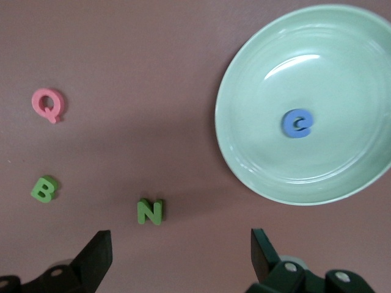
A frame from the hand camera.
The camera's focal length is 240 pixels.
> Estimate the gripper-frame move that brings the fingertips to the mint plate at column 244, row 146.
right by 7 centimeters / up by 5 centimeters / forward by 11 centimeters
